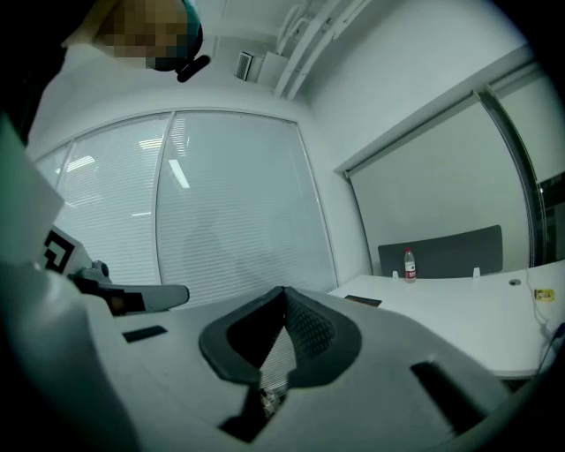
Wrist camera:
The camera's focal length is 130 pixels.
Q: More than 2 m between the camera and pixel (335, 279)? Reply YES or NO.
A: NO
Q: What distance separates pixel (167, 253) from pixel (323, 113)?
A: About 1.840 m.
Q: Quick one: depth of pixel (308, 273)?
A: Depth: 0.908 m.
